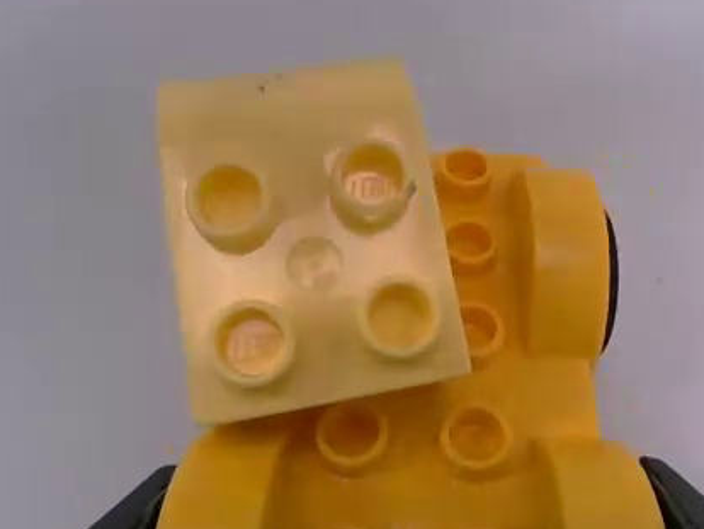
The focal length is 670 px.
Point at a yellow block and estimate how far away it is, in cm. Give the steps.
Pixel: (312, 271)
Edges: (288, 72), (332, 400)
Apparent size = sqrt((332 - 288)**2 + (400 - 72)**2) = 331 px
True size ~ 4.3 cm
Depth = focal length * true size / apparent size = 670 * 4.3 / 331 = 8.7 cm
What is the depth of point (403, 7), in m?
0.173
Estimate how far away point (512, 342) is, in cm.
9.8
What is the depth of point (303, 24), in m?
0.168
